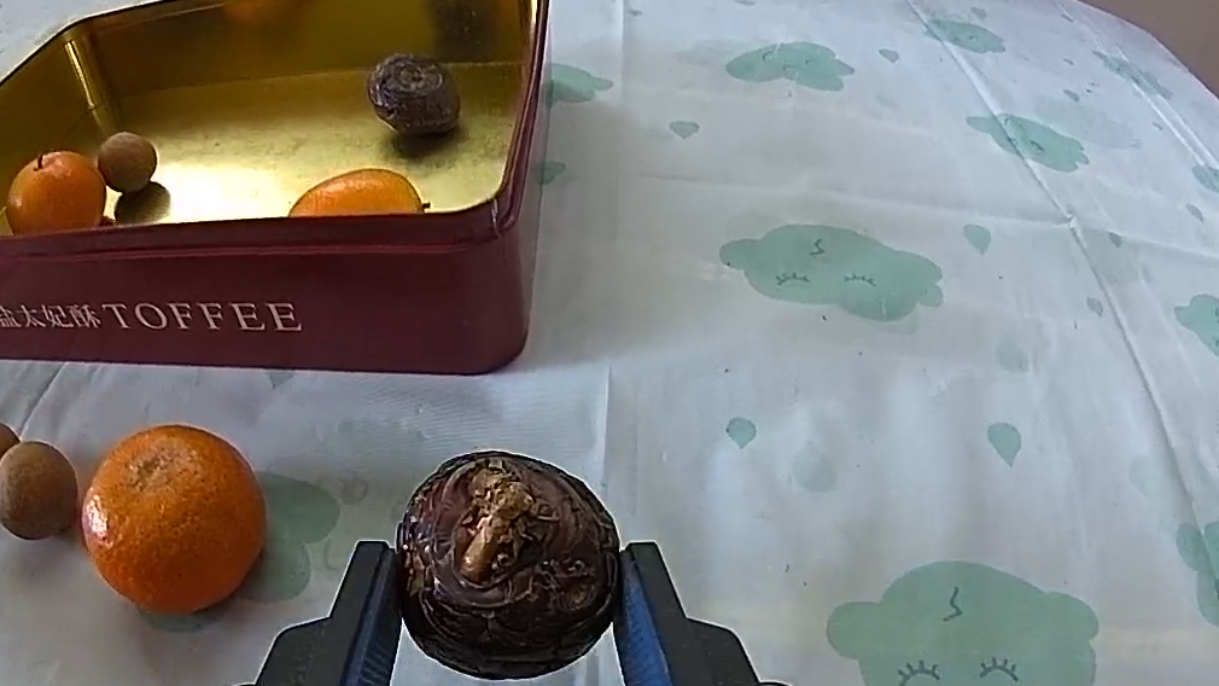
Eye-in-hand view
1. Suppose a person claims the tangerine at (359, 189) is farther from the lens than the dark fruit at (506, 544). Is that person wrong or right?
right
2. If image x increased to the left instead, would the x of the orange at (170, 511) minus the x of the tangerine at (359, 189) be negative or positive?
positive
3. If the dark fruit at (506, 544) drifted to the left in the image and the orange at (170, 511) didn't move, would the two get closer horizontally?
yes
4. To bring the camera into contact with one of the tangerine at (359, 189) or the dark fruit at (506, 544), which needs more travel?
the tangerine
